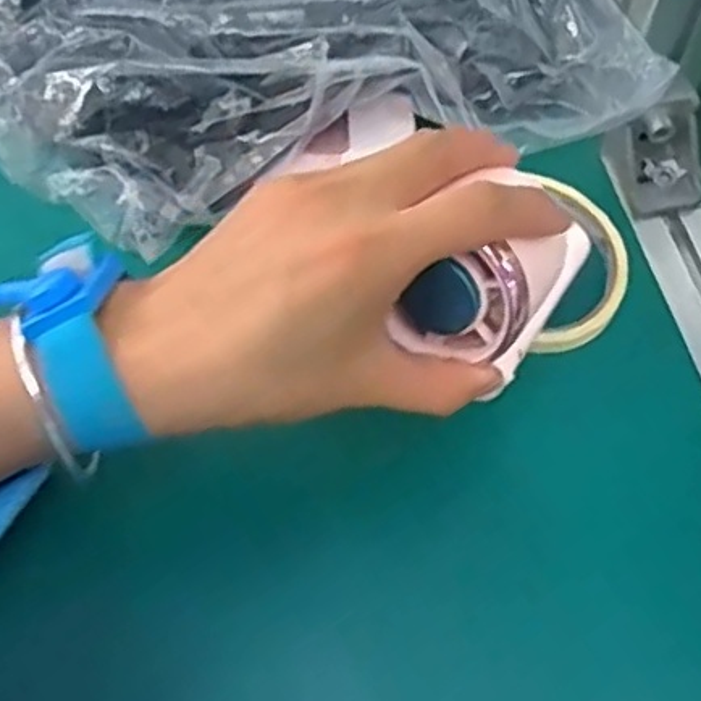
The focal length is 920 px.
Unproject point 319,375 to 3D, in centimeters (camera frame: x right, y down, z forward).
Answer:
(-0.9, 0.7, 28.2)

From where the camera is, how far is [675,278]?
420 mm

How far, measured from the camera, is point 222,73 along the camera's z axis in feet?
1.268

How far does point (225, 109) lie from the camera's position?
39.1 centimetres

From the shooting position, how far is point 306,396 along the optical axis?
11.25 inches

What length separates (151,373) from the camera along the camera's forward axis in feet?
0.906

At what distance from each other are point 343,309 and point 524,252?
0.083 metres

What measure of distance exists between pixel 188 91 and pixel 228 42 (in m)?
0.027

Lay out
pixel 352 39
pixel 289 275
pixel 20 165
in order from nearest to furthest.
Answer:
pixel 289 275, pixel 352 39, pixel 20 165

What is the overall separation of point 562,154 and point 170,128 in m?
0.192

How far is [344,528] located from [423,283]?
24.2 centimetres

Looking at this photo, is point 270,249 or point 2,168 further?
point 2,168

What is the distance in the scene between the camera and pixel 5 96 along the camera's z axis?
1.376ft

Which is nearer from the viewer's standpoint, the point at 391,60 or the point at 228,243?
the point at 228,243

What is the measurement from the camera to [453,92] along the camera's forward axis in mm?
378

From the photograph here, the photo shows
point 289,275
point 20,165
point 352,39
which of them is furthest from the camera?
point 20,165

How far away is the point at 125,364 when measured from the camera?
279 millimetres

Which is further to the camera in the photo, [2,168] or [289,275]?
[2,168]

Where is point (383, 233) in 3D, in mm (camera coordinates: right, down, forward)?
(10, -35, 267)

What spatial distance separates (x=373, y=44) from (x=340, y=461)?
0.229 metres

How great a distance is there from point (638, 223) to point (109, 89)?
0.245 m

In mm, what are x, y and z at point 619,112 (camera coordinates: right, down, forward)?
(112, -100, 372)

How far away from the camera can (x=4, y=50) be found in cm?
44.0
